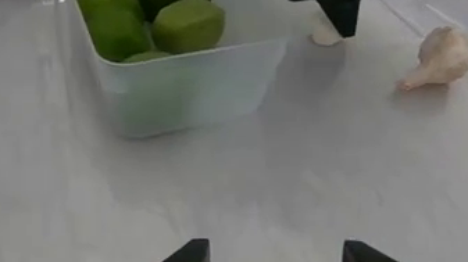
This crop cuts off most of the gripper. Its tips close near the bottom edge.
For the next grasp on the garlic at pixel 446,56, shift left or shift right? right
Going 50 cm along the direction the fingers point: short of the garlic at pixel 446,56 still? nope
